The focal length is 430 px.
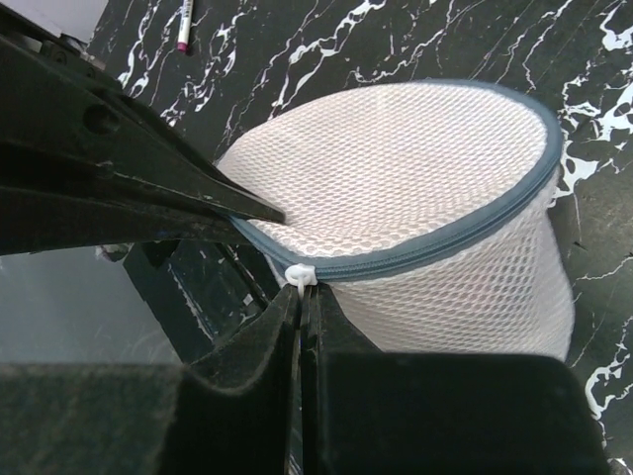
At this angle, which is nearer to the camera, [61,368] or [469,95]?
[61,368]

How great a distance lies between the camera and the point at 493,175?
0.15 meters

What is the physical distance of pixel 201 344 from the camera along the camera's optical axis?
44.1 cm

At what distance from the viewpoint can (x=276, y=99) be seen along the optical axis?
41.3 centimetres

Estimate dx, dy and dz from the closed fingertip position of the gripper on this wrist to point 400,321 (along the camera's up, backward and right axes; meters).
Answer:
(-0.010, 0.000, 0.034)

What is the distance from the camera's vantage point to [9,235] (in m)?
0.11

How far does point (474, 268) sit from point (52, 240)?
130mm

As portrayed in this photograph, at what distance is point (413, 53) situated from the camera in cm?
33.8

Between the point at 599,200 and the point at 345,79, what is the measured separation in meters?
0.22

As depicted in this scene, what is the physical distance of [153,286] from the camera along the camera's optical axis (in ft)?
1.61

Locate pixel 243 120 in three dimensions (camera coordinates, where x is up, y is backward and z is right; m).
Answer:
(0.118, -0.434, -0.073)

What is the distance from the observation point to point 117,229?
0.434ft

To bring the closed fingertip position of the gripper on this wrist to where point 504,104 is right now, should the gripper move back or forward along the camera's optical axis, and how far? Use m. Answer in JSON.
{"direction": "forward", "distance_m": 0.024}

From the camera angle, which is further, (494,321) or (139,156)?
(494,321)

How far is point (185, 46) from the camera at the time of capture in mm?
489

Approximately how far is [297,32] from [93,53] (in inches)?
14.43

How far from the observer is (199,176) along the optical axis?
0.14m

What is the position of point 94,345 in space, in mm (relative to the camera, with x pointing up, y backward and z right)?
(-138, -549, -283)

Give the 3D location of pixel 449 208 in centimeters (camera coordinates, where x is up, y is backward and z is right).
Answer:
(1.0, -14.5, 4.5)

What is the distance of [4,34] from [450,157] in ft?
0.48

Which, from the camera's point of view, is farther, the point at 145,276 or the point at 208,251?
the point at 145,276

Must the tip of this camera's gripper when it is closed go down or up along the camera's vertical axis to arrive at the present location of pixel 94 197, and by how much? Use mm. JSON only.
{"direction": "up", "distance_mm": 30}

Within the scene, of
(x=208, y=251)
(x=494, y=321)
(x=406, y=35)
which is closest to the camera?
(x=494, y=321)

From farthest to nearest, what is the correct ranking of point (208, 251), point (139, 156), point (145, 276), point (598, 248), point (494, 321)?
point (145, 276) > point (208, 251) > point (598, 248) > point (494, 321) > point (139, 156)

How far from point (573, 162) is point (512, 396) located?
28.8cm

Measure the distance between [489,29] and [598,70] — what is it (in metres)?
0.08

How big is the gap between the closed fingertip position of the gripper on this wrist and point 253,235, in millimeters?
27
